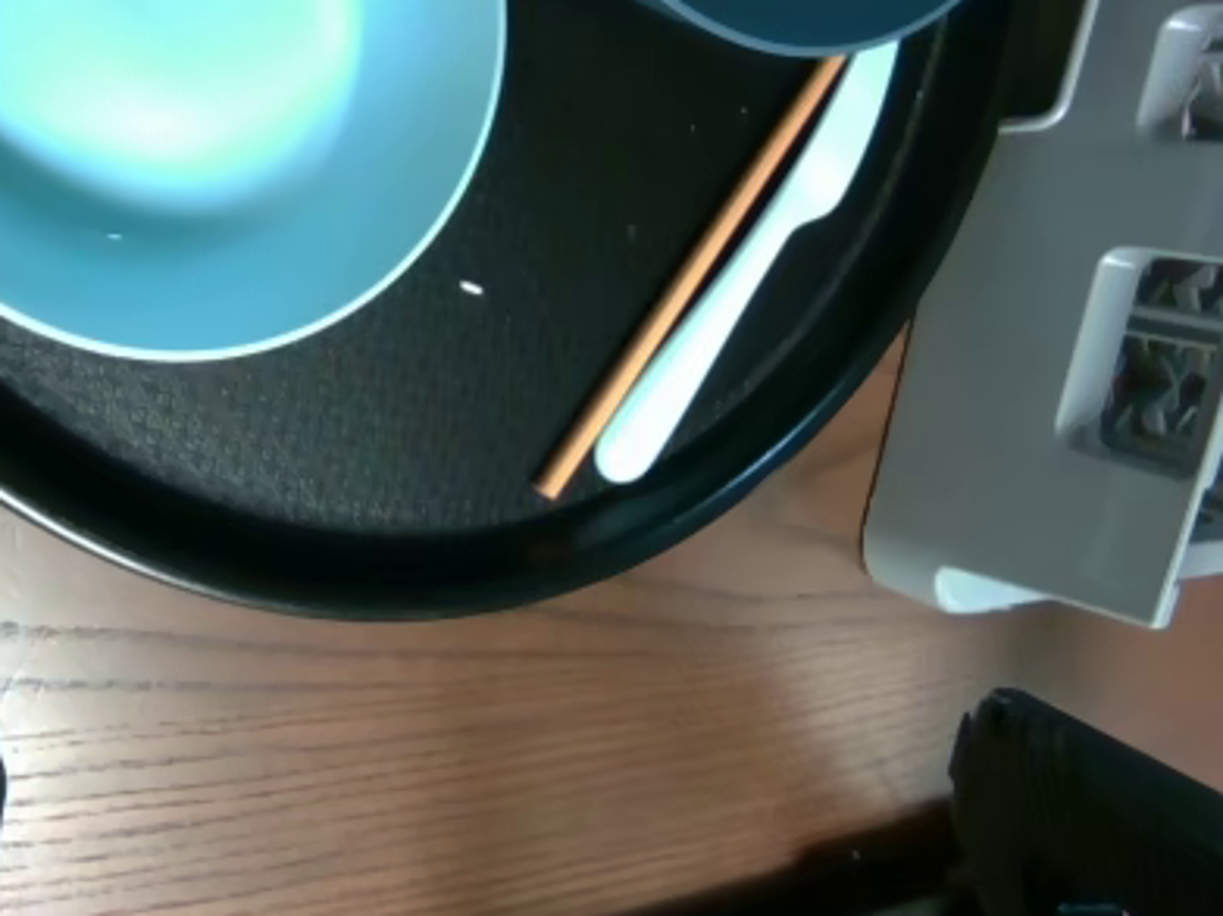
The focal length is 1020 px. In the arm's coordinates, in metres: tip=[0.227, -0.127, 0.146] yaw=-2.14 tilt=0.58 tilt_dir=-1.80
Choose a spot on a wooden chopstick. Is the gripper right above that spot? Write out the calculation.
Wooden chopstick: pixel (670, 307)
Going straight down, the gripper lands at: (109, 380)
Offset right in the image ~ 0.153 m
Offset up in the image ~ 0.004 m
Image right, in the arm's axes = (cos(yaw), sin(yaw)) = (cos(-2.14), sin(-2.14)) = (-0.539, -0.842)
Image up, in the arm's axes = (-sin(yaw), cos(yaw)) = (0.842, -0.539)
Move = offset right * image right + offset up * image up = 0.153 * (-0.539, -0.842) + 0.004 * (0.842, -0.539) = (-0.079, -0.131) m
New position = tip + move = (0.227, -0.127) + (-0.079, -0.131) = (0.148, -0.258) m
Distance to move = sqrt((-0.079)**2 + (-0.131)**2) = 0.153 m
Lined up (within 0.02 m)? 0.153 >= 0.02, so no
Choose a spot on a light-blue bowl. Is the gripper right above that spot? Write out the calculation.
Light-blue bowl: pixel (142, 32)
Going straight down, the gripper lands at: (109, 380)
Offset right in the image ~ 0.012 m
Offset up in the image ~ 0.073 m
Image right, in the arm's axes = (cos(yaw), sin(yaw)) = (cos(-2.14), sin(-2.14)) = (-0.539, -0.842)
Image up, in the arm's axes = (-sin(yaw), cos(yaw)) = (0.842, -0.539)
Move = offset right * image right + offset up * image up = 0.012 * (-0.539, -0.842) + 0.073 * (0.842, -0.539) = (0.055, -0.049) m
New position = tip + move = (0.227, -0.127) + (0.055, -0.049) = (0.282, -0.176) m
Distance to move = sqrt(0.055**2 + (-0.049)**2) = 0.074 m
Lined up (within 0.02 m)? 0.074 >= 0.02, so no
